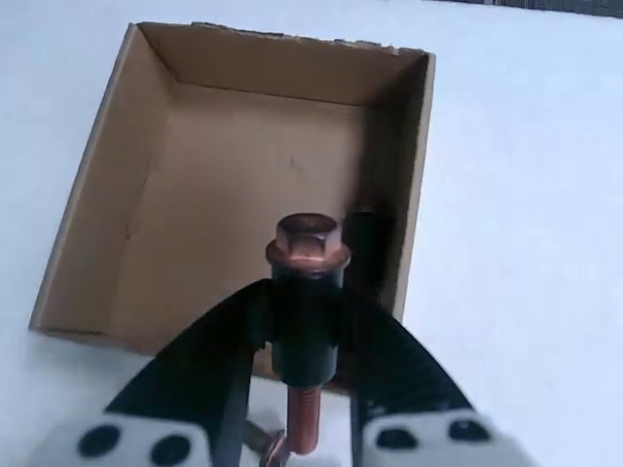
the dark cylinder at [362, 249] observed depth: 216 millimetres
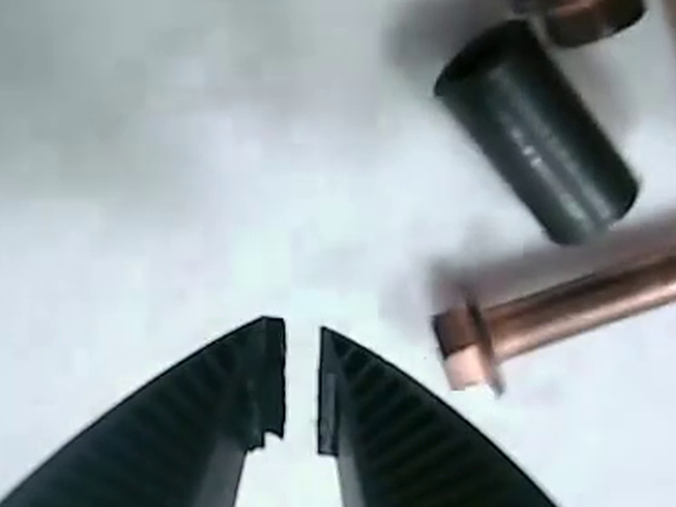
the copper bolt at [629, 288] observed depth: 143 millimetres
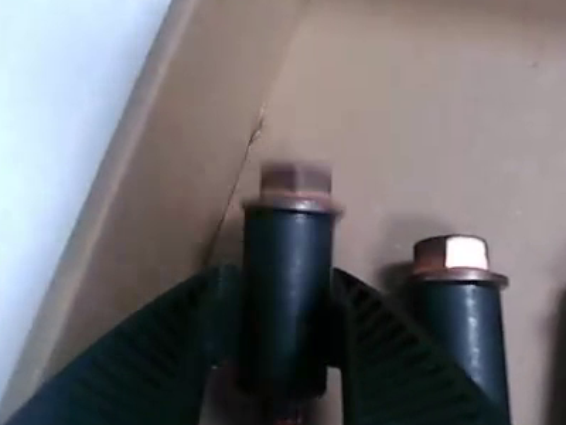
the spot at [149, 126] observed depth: 116 millimetres
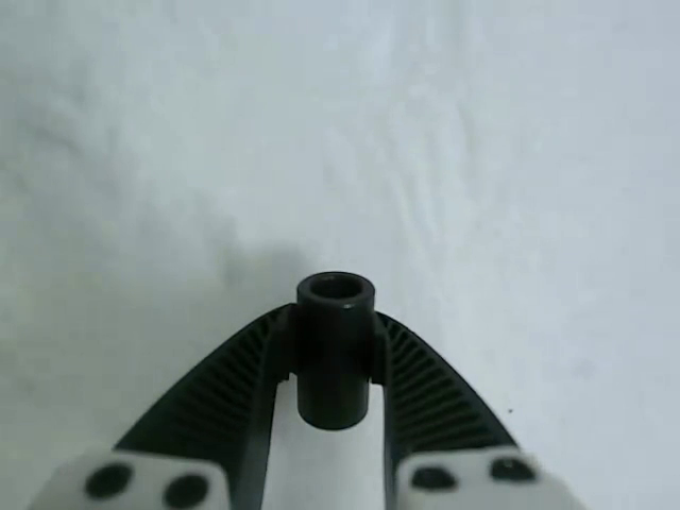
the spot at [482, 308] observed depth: 144 millimetres
